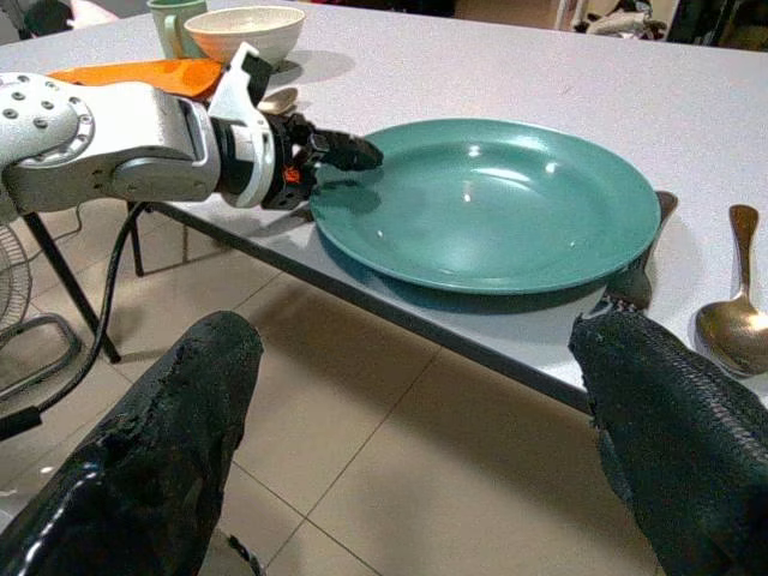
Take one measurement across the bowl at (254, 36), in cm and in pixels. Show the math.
Actual span ≈ 12.9 cm
Edges: (192, 36), (298, 36)
Span in the image = 298 - 192 = 106 px
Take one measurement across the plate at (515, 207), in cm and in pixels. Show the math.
Actual span ≈ 22.8 cm
Edges: (312, 198), (659, 215)
Span in the image = √((659 - 312)² + (215 - 198)²) = 347 px
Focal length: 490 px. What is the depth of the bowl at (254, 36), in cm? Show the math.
Depth = focal length · actual span / span in the image = 490 · 12.9 / 106 = 59.6 cm
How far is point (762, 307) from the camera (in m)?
0.28
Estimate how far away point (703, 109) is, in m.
0.49
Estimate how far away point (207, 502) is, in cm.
7.2
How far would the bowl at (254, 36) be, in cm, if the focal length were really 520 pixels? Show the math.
Depth = focal length · actual span / span in the image = 520 · 12.9 / 106 = 63.3 cm
